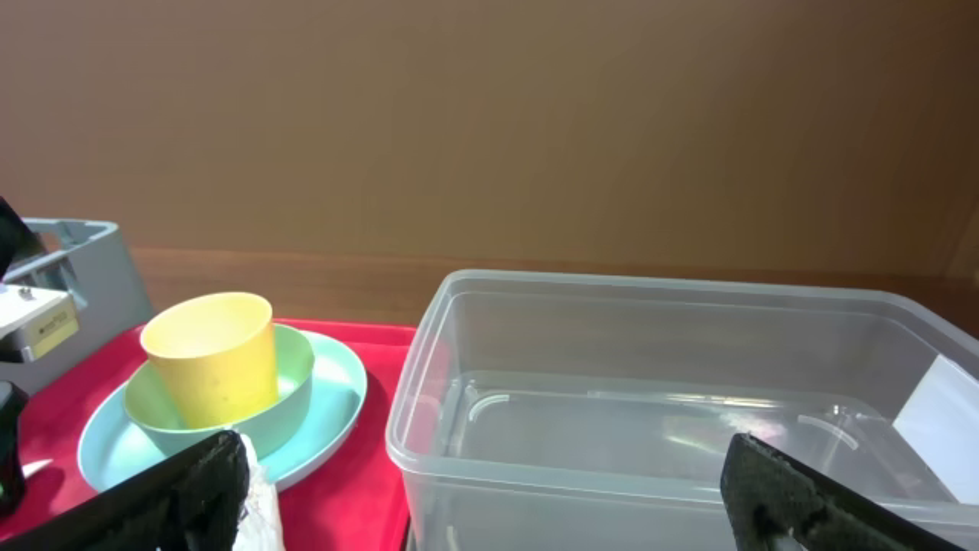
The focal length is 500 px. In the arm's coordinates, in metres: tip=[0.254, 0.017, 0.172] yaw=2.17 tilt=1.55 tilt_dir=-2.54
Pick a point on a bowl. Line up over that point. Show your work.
Bowl: at (269, 427)
Spot straight below the gripper: below the image
Gap right in the image ~ -0.133 m
Gap up in the image ~ 0.165 m
Image right, in the arm's axes = (cos(yaw), sin(yaw)) = (cos(2.17), sin(2.17)) = (-0.564, 0.826)
Image up, in the arm's axes = (-sin(yaw), cos(yaw)) = (-0.826, -0.564)
Move = gap right * image right + gap up * image up = -0.133 * (-0.564, 0.826) + 0.165 * (-0.826, -0.564) = (-0.061, -0.203) m
Target = tip + move = (0.254, 0.017) + (-0.061, -0.203) = (0.193, -0.186) m
Distance to move = sqrt((-0.061)**2 + (-0.203)**2) = 0.212 m
Lined up already (within 0.02 m)? 0.212 >= 0.02, so no
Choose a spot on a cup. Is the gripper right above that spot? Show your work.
Cup: at (208, 337)
Spot straight below the gripper: below the image
Gap right in the image ~ -0.172 m
Gap up in the image ~ 0.188 m
Image right, in the arm's axes = (cos(yaw), sin(yaw)) = (cos(2.17), sin(2.17)) = (-0.564, 0.826)
Image up, in the arm's axes = (-sin(yaw), cos(yaw)) = (-0.826, -0.564)
Move = gap right * image right + gap up * image up = -0.172 * (-0.564, 0.826) + 0.188 * (-0.826, -0.564) = (-0.058, -0.248) m
Target = tip + move = (0.254, 0.017) + (-0.058, -0.248) = (0.196, -0.231) m
Distance to move = sqrt((-0.058)**2 + (-0.248)**2) = 0.255 m
Lined up (within 0.02 m)? 0.255 >= 0.02, so no
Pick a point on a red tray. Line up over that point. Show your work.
Red tray: at (344, 507)
Spot straight below the gripper: below the image
Gap right in the image ~ -0.081 m
Gap up in the image ~ 0.133 m
Image right, in the arm's axes = (cos(yaw), sin(yaw)) = (cos(2.17), sin(2.17)) = (-0.564, 0.826)
Image up, in the arm's axes = (-sin(yaw), cos(yaw)) = (-0.826, -0.564)
Move = gap right * image right + gap up * image up = -0.081 * (-0.564, 0.826) + 0.133 * (-0.826, -0.564) = (-0.064, -0.142) m
Target = tip + move = (0.254, 0.017) + (-0.064, -0.142) = (0.190, -0.125) m
Distance to move = sqrt((-0.064)**2 + (-0.142)**2) = 0.156 m
Lined up already (within 0.02 m)? 0.156 >= 0.02, so no
